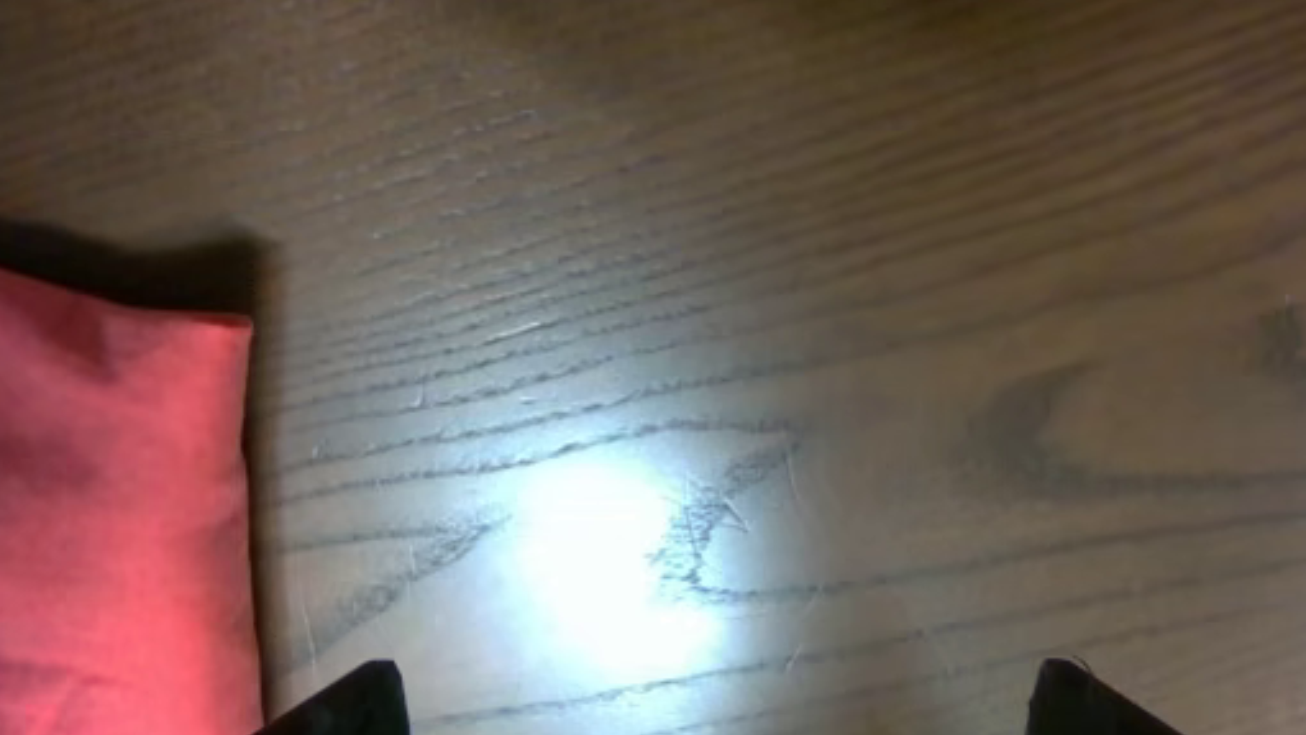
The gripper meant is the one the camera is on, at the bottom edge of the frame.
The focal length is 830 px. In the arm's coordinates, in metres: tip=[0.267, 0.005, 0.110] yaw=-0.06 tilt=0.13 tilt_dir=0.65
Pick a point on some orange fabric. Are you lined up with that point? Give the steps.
Orange fabric: at (83, 682)
Where the gripper would land: (667, 399)
Error right in the picture ≈ -0.145 m
Error up in the picture ≈ -0.063 m
Picture right, in the arm's axes = (cos(yaw), sin(yaw)) = (cos(-0.06), sin(-0.06)) = (0.998, -0.060)
Picture up, in the arm's axes = (-sin(yaw), cos(yaw)) = (0.060, 0.998)
Move = error right × picture right + error up × picture up = -0.145 × (0.998, -0.060) + (-0.063) × (0.060, 0.998) = (-0.148, -0.054) m
New position = tip + move = (0.267, 0.005) + (-0.148, -0.054) = (0.119, -0.049) m
Distance to move = √((-0.148)² + (-0.054)²) = 0.158 m
Lined up (within 0.02 m)? 0.158 ≥ 0.02, so no
